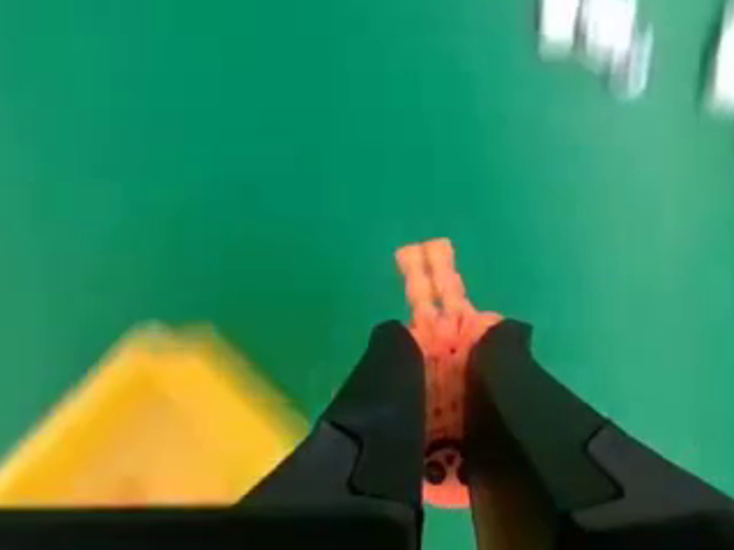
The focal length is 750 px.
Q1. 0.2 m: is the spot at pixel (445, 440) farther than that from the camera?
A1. nope

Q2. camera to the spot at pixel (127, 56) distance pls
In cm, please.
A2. 26.2 cm

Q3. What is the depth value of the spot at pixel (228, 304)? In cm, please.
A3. 27.3 cm

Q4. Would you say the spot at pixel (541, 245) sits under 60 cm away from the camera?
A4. yep

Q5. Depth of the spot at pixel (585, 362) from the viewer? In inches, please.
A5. 10.3 in

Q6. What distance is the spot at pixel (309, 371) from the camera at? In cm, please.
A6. 27.4 cm

